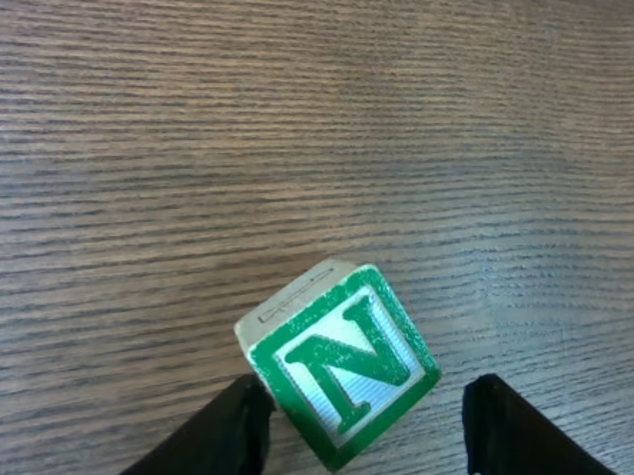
How long would a straight line from the spot at (x=474, y=435) to the spot at (x=510, y=459) be in inches? Round it.

1 inch

Depth-wise, which is further back, the spot at (x=510, y=459) or the spot at (x=614, y=189)?

the spot at (x=614, y=189)

Give me the range from the camera to the spot at (x=474, y=435). Give it in inches. Round it.

4 inches

Which is nearer to the camera, would you say: the spot at (x=328, y=116) or the spot at (x=518, y=437)?

the spot at (x=518, y=437)

